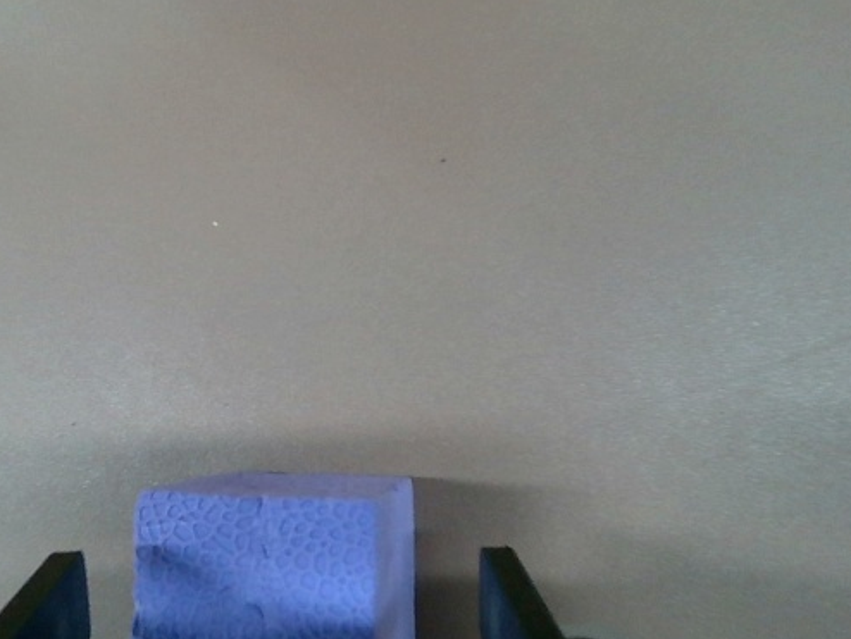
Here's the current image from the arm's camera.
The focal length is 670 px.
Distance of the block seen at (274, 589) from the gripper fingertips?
1.6 centimeters
